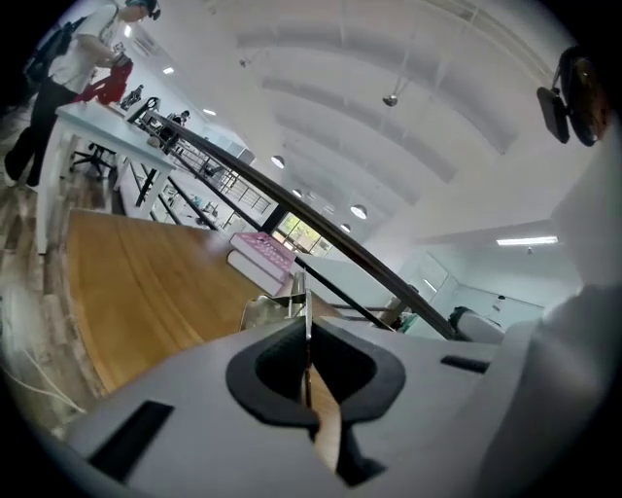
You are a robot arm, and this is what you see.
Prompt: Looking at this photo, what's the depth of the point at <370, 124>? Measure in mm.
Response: It's roughly 2540 mm from the lens.

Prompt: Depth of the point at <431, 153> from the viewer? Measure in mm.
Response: Around 2135 mm.

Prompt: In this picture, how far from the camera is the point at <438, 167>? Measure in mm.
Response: It's about 2260 mm away.

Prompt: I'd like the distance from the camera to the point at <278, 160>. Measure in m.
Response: About 4.136 m.

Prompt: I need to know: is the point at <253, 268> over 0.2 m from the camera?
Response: yes

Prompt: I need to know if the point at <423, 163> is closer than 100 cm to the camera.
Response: no

